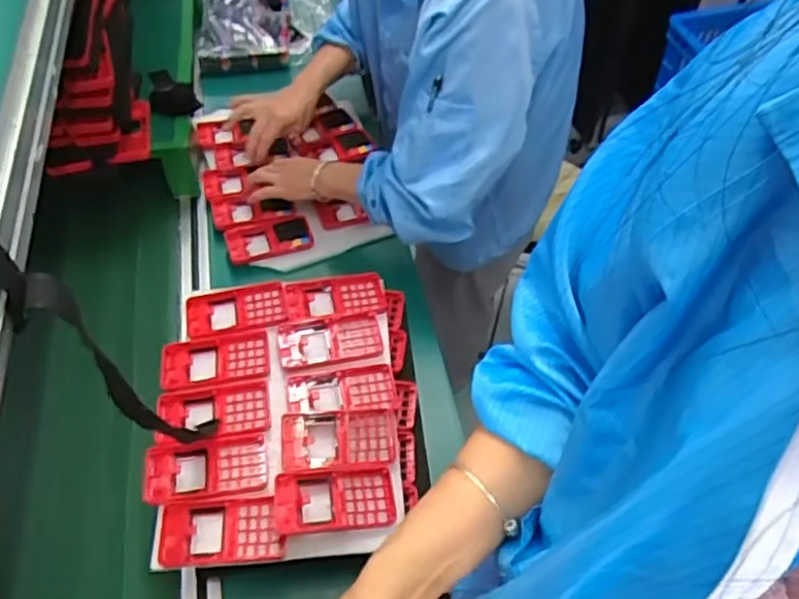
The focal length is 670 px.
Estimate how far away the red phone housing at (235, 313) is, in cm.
82.6
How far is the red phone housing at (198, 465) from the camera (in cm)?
70.1
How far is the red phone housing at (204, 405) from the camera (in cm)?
74.3
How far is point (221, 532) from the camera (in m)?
0.660
